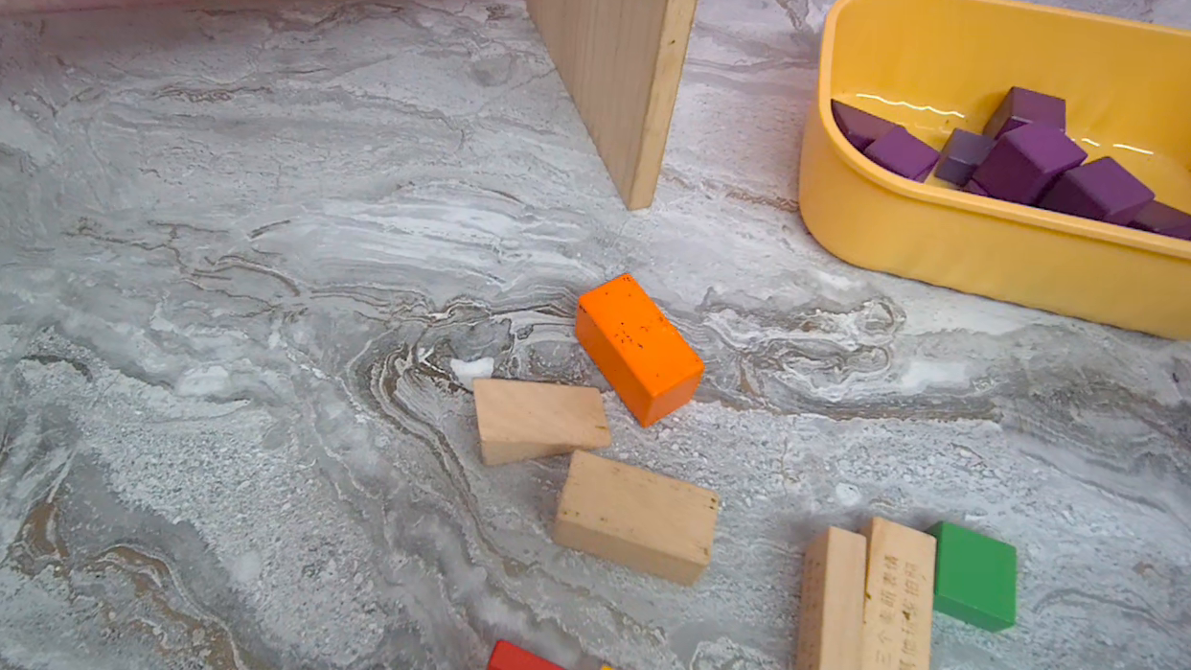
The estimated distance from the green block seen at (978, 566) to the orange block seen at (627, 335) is 163 mm.
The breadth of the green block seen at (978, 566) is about 32 mm.
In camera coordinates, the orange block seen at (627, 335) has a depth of 291 mm.
